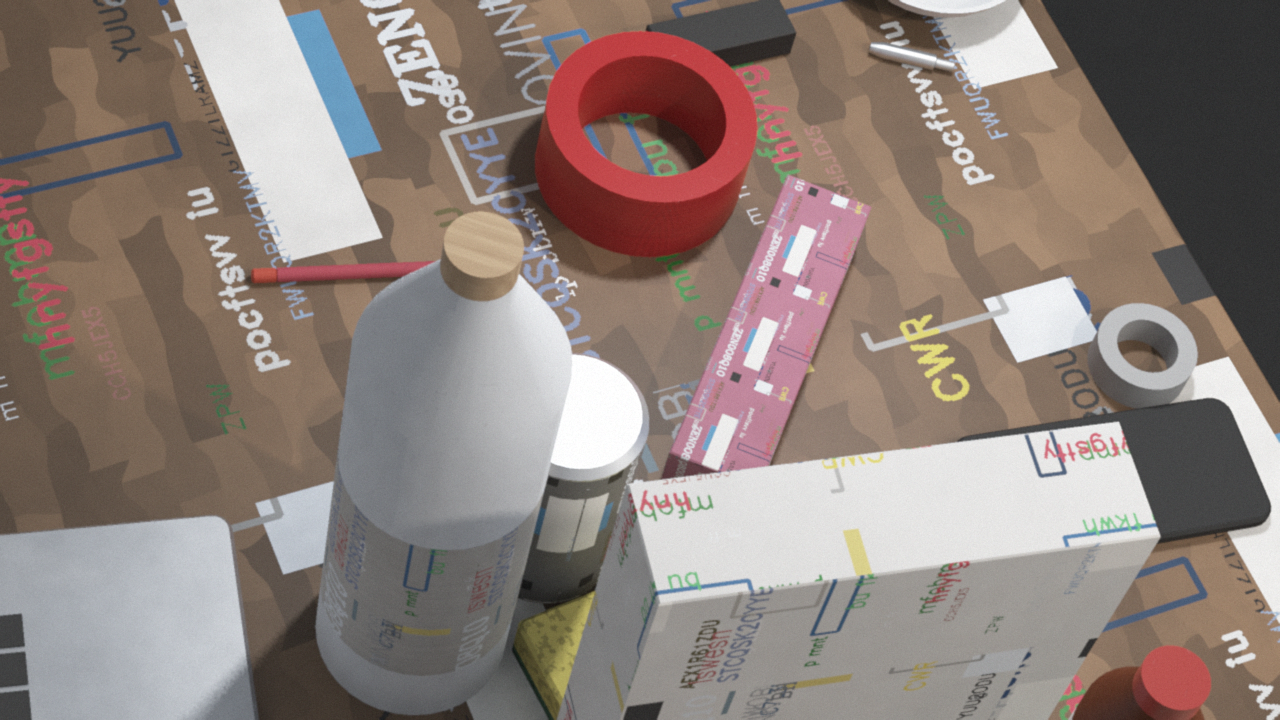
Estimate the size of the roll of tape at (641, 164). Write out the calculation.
Physical size: about 11.7 cm
Edge pixels: (623, 253), (668, 35)
Size in pixels = sqrt((668 - 623)^2 + (253 - 35)^2) = 223 px
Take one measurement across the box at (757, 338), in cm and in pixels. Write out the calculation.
Physical size: about 4.6 cm
Edge pixels: (723, 325), (810, 360)
Size in pixels = sqrt((810 - 723)^2 + (360 - 325)^2) = 94 px
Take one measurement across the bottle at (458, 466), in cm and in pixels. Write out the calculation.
Physical size: about 8.5 cm
Edge pixels: (340, 437), (544, 488)
Size in pixels = sqrt((544 - 340)^2 + (488 - 437)^2) = 210 px
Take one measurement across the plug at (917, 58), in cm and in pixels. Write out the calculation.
Physical size: about 4.6 cm
Edge pixels: (870, 47), (954, 67)
Size in pixels = sqrt((954 - 870)^2 + (67 - 47)^2) = 86 px
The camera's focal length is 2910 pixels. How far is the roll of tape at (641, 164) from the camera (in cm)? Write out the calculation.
Distance = focal length * physical size / size in pixels = 2910 * 11.7 / 223 = 152.7 cm
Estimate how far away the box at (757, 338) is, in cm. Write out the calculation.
Distance = focal length * physical size / size in pixels = 2910 * 4.6 / 94 = 142.4 cm
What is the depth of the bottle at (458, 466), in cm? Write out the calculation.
Distance = focal length * physical size / size in pixels = 2910 * 8.5 / 210 = 117.8 cm
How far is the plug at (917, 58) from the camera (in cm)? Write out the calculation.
Distance = focal length * physical size / size in pixels = 2910 * 4.6 / 86 = 155.7 cm
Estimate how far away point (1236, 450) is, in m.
1.46
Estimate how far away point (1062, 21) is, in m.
2.50
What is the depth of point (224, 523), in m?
1.34
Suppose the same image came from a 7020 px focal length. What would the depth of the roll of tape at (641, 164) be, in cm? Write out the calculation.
Distance = focal length * physical size / size in pixels = 7020 * 11.7 / 223 = 368.3 cm
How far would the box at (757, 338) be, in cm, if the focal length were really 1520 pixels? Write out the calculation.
Distance = focal length * physical size / size in pixels = 1520 * 4.6 / 94 = 74.4 cm
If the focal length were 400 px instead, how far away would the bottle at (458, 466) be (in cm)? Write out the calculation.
Distance = focal length * physical size / size in pixels = 400 * 8.5 / 210 = 16.2 cm
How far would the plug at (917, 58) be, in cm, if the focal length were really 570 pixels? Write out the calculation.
Distance = focal length * physical size / size in pixels = 570 * 4.6 / 86 = 30.5 cm
